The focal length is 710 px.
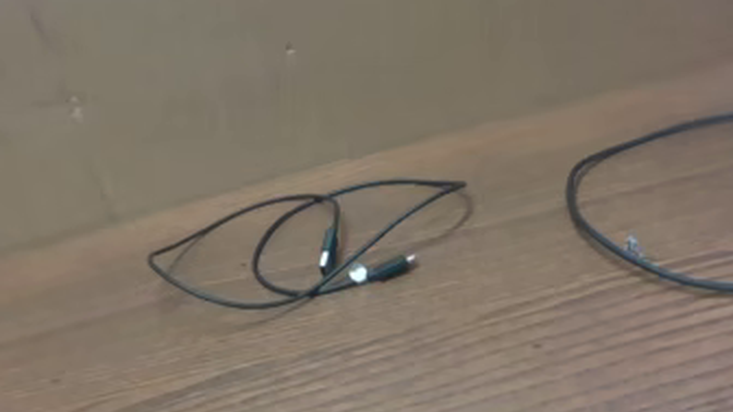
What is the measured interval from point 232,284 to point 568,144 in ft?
0.910

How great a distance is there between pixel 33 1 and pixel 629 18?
0.492 m

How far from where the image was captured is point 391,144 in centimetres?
63.9

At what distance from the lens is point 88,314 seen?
0.495 metres

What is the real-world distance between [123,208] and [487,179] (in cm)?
32.4

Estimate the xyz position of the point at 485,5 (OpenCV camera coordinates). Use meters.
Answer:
(0.096, -0.165, 0.598)

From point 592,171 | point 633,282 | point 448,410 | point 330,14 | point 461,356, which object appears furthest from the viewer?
point 330,14

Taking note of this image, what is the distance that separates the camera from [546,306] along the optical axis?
1.320ft

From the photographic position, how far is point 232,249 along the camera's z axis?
53.7cm

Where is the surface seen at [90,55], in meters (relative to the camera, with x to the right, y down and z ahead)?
(-0.231, -0.126, 0.567)

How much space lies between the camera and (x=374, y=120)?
627 mm

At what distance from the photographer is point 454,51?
2.005 ft

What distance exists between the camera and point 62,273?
56.1cm

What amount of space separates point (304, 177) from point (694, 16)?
35.2 cm

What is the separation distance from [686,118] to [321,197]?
28.0cm

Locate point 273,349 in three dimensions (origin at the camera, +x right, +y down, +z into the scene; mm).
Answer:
(-55, 85, 415)

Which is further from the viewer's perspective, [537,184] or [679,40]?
[679,40]

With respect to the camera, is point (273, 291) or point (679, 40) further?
point (679, 40)

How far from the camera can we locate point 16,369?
451 millimetres

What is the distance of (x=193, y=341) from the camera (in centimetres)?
44.1

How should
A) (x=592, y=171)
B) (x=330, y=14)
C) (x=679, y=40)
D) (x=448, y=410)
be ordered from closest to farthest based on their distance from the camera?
(x=448, y=410) → (x=592, y=171) → (x=330, y=14) → (x=679, y=40)

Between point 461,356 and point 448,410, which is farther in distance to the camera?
point 461,356

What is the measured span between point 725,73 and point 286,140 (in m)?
0.365
